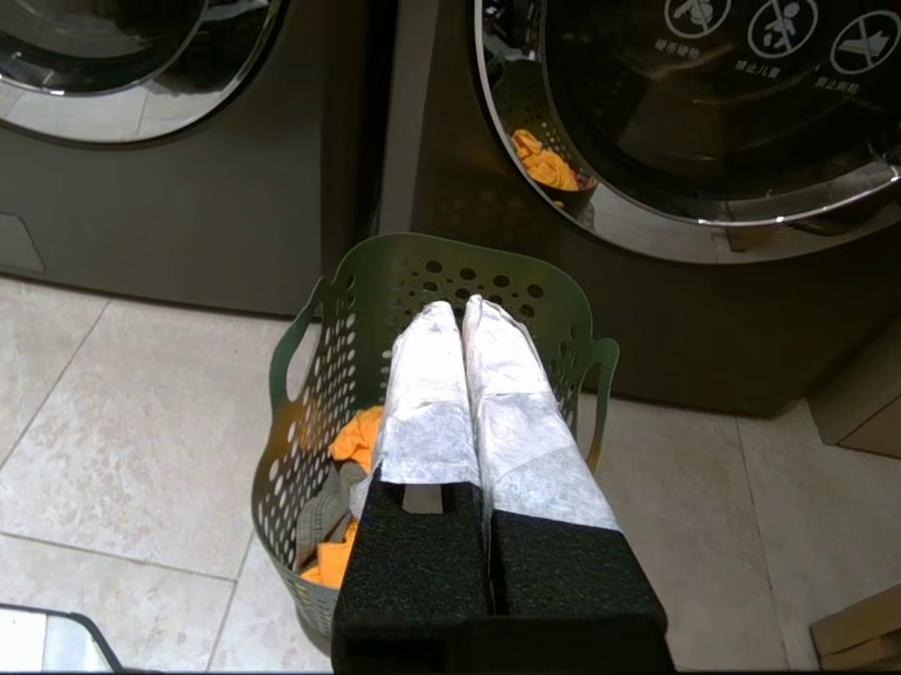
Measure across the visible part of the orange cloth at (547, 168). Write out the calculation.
Real size: about 9.3 cm
Edge pixels: (512, 140), (575, 190)
Size in pixels = sqrt((575 - 512)^2 + (190 - 140)^2) = 80 px
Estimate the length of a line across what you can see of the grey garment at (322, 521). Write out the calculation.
Real size: about 13.3 cm
Edge pixels: (306, 564), (345, 462)
Size in pixels = sqrt((345 - 306)^2 + (564 - 462)^2) = 109 px
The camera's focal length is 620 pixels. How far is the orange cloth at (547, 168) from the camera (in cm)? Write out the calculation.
Depth = focal length * real size / size in pixels = 620 * 9.3 / 80 = 72.1 cm
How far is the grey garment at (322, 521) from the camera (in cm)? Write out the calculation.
Depth = focal length * real size / size in pixels = 620 * 13.3 / 109 = 75.7 cm
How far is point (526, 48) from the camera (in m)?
0.612
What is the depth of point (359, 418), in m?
0.790
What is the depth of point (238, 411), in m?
0.915
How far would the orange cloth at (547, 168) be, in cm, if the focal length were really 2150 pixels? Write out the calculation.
Depth = focal length * real size / size in pixels = 2150 * 9.3 / 80 = 249.9 cm
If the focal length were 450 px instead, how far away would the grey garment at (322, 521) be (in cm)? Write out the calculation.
Depth = focal length * real size / size in pixels = 450 * 13.3 / 109 = 54.9 cm
